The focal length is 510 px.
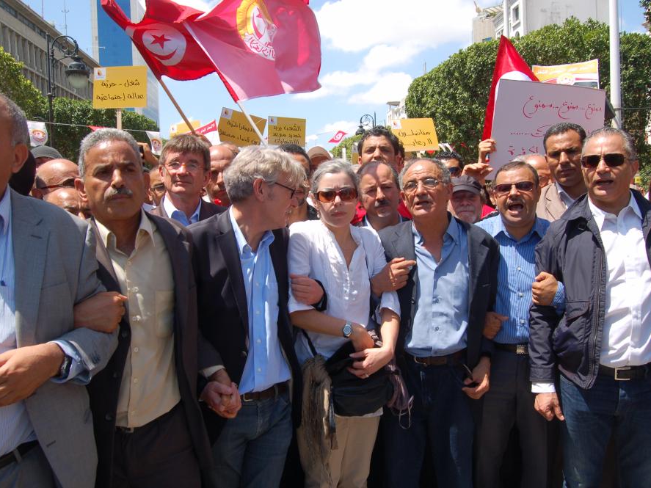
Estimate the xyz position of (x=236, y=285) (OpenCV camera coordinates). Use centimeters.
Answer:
(-43, 20, 249)

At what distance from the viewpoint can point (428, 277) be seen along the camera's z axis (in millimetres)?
3022

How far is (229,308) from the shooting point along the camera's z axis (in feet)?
8.11

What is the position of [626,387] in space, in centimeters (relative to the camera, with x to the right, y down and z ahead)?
(160, 76, 269)

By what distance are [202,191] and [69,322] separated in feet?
8.82

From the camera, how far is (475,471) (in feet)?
10.5

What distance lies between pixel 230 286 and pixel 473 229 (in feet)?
5.00

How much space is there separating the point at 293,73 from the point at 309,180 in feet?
5.96

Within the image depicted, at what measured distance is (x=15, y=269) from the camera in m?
1.82

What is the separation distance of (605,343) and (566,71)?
832 centimetres

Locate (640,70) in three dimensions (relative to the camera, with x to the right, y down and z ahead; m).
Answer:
(13.68, -7.53, 22.07)

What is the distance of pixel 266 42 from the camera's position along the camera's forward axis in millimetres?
5678

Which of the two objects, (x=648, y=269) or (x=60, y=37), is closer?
(x=648, y=269)

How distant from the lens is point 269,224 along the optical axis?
2629mm

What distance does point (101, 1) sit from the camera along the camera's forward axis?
16.1ft

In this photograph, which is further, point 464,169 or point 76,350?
point 464,169

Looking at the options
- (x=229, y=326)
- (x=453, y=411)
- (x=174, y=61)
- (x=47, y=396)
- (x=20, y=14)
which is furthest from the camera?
(x=20, y=14)

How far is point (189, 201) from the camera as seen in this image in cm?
395

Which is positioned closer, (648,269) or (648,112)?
(648,269)

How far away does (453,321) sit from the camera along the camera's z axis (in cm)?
295

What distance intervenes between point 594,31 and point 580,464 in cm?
2660

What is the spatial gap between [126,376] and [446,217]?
1.99 metres

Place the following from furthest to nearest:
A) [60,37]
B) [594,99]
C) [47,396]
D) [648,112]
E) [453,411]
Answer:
[648,112] > [60,37] > [594,99] > [453,411] > [47,396]
